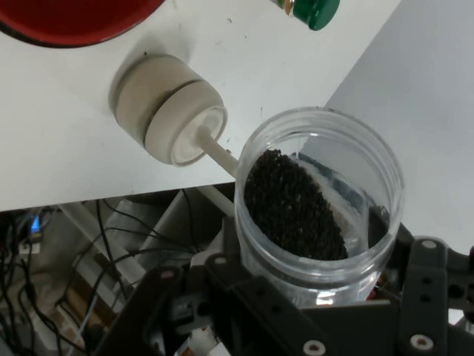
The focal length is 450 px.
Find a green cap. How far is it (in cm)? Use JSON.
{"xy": [315, 12], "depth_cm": 36.3}
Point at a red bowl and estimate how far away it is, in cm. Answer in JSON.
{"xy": [56, 22], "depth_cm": 24.5}
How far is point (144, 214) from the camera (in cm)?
173.4
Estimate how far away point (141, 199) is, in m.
1.721
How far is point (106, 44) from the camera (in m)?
0.358
